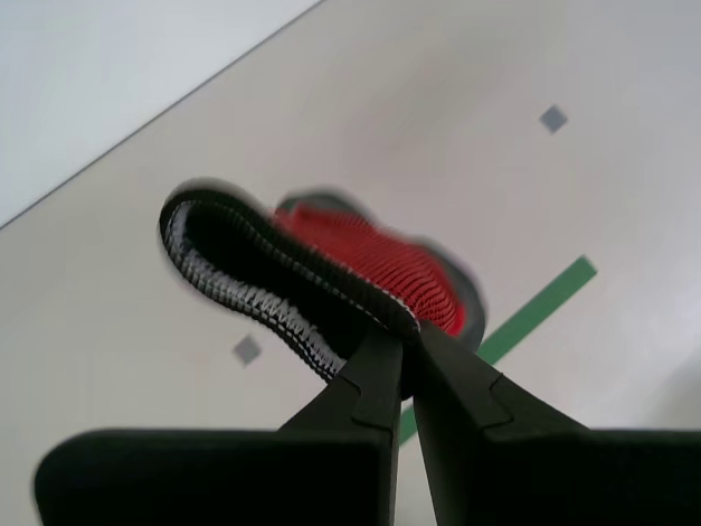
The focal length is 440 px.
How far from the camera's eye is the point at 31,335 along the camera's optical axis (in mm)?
493

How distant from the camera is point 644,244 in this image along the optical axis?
0.449m

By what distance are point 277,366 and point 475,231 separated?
255 mm

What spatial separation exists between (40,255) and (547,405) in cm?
59.4

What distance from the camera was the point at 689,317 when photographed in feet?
1.418

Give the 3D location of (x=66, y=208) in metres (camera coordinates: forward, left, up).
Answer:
(0.513, 0.334, 0.064)

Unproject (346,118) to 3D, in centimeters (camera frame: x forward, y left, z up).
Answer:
(50.4, 0.5, 16.7)

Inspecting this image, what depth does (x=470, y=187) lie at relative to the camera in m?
0.476

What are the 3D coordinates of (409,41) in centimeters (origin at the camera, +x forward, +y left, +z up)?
(51.2, -7.0, 26.1)

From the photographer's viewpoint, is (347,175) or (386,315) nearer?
(386,315)

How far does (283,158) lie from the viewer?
1.650 feet

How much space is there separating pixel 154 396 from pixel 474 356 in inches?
18.57

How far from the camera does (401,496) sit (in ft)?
1.407

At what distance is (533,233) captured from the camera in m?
0.461

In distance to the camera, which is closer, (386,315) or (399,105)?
(386,315)

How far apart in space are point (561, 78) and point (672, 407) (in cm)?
36.3

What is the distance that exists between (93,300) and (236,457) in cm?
54.2

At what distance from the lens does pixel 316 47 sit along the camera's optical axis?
20.56 inches

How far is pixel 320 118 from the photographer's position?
0.507m

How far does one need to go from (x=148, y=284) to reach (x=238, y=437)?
0.508 metres

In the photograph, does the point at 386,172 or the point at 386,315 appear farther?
the point at 386,172
